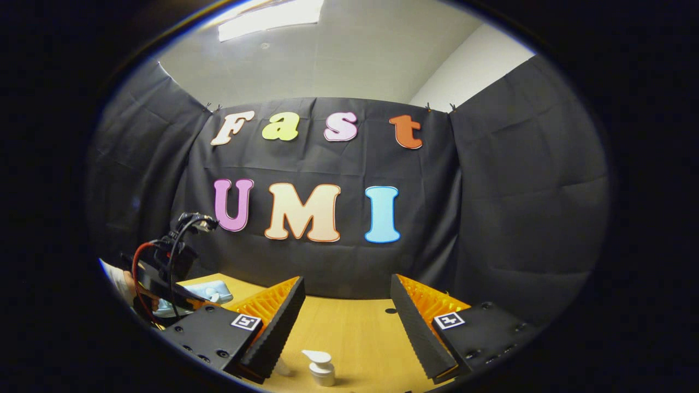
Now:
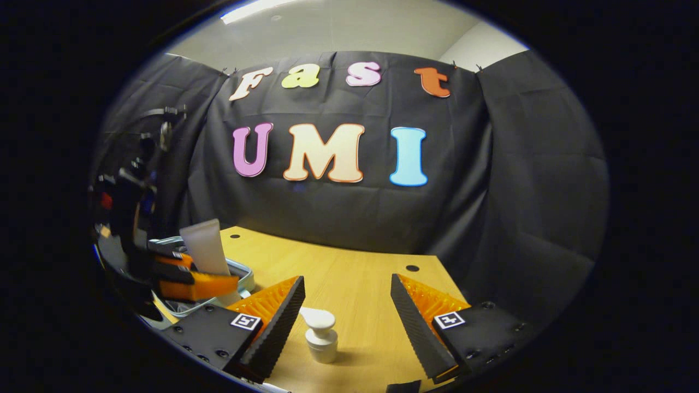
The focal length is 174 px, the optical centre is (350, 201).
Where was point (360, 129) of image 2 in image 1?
[337, 189]
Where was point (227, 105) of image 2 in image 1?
[209, 149]
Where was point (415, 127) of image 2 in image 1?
[388, 186]
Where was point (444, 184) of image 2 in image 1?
[416, 237]
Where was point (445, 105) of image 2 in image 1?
[417, 156]
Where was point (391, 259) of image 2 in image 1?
[370, 305]
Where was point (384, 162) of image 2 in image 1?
[359, 221]
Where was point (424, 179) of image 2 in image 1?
[396, 235]
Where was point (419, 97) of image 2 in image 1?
[392, 151]
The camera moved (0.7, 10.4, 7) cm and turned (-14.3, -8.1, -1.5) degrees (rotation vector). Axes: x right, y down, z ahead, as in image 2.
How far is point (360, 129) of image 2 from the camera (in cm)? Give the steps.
Match in image 1: (337, 189)
Lens distortion: too large to triangulate
Depth by eye: about 76.7 cm
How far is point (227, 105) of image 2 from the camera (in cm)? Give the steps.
Match in image 1: (209, 149)
Lens distortion: too large to triangulate
Depth by eye: about 79.7 cm
